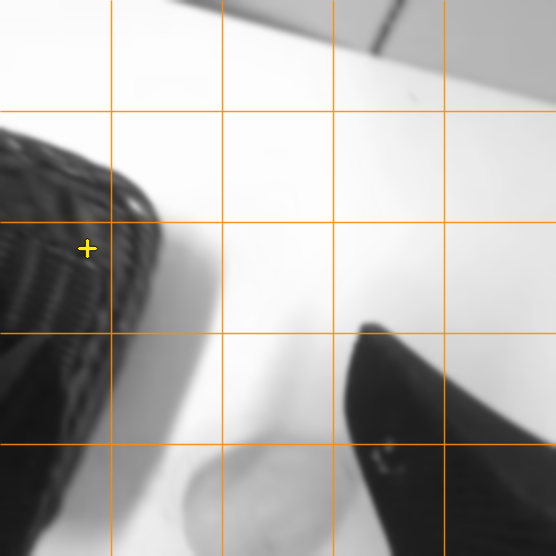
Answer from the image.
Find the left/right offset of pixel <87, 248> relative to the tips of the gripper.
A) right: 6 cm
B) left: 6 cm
B
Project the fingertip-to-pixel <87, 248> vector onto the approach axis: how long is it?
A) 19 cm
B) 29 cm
A
